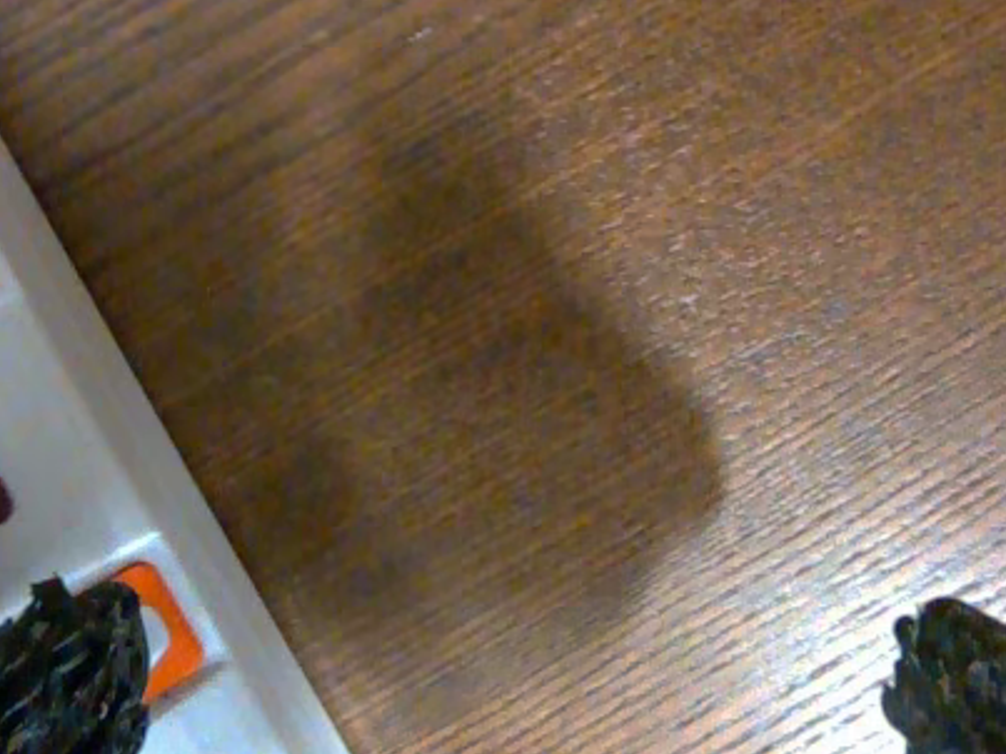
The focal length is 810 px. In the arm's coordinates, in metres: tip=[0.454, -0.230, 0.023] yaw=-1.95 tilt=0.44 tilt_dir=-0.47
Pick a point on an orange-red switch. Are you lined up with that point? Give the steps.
Orange-red switch: pixel (156, 627)
Going straight down, the gripper lands at: (526, 563)
Error right in the picture ≈ -0.046 m
Error up in the picture ≈ -0.002 m
Picture right, in the arm's axes = (cos(yaw), sin(yaw)) = (cos(-1.95), sin(-1.95)) = (-0.370, -0.929)
Picture up, in the arm's axes = (-sin(yaw), cos(yaw)) = (0.929, -0.370)
Move = error right × picture right + error up × picture up = -0.046 × (-0.370, -0.929) + (-0.002) × (0.929, -0.370) = (0.015, 0.043) m
Goal = tip + move = (0.454, -0.230) + (0.015, 0.043) = (0.469, -0.187) m
Length of the move = √(0.015² + 0.043²) = 0.046 m
Lined up (within 0.02 m)? 0.046 ≥ 0.02, so no
